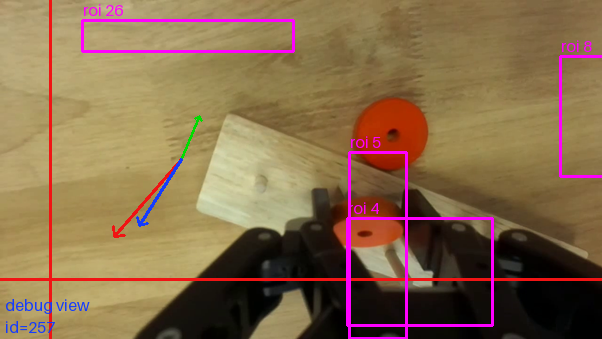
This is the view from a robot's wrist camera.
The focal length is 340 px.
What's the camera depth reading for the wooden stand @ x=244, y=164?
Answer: 18.2 cm
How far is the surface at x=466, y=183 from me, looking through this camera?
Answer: 19.4 cm
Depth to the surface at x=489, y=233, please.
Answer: 20.1 cm
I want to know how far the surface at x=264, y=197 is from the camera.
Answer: 18.7 cm
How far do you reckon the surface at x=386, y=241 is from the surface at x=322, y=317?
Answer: 9.0 cm
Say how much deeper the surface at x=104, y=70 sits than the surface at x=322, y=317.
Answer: 8.3 cm
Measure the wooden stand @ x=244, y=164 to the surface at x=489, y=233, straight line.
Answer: 14.7 cm
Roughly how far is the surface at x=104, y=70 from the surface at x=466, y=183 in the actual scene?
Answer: 19.9 cm
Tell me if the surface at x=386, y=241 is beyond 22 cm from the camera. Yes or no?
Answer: No
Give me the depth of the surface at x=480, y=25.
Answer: 17.3 cm
